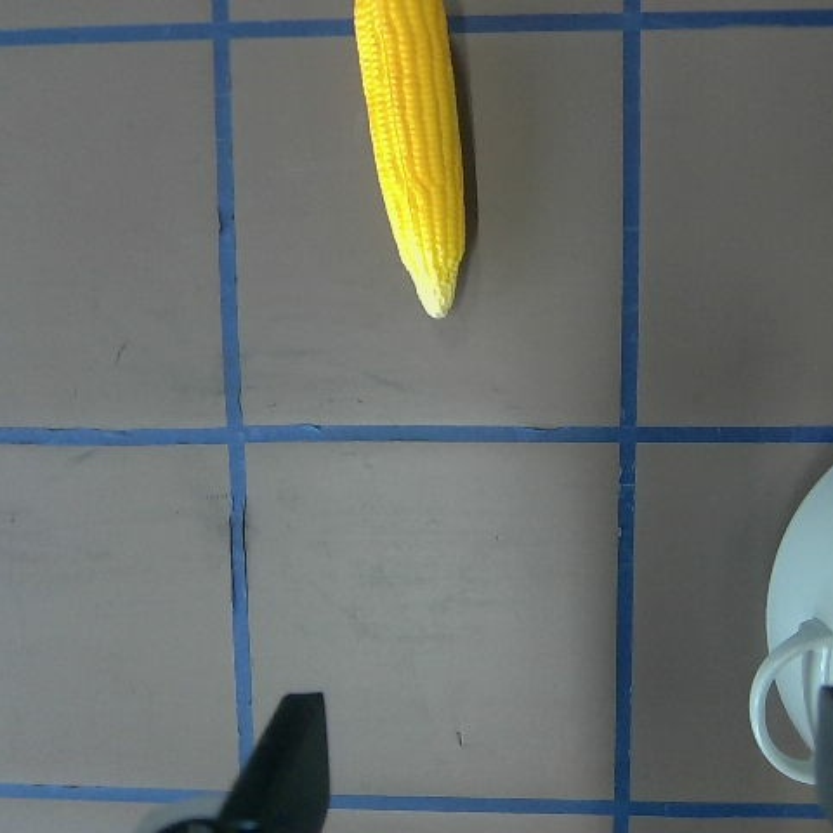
The side of the gripper that the corn is on is the left.
The remaining forward travel before the fingers are even with the corn is 11.4 inches.
In the end effector frame, the vertical misalignment between the approach axis and the corn is 6.8 inches up.
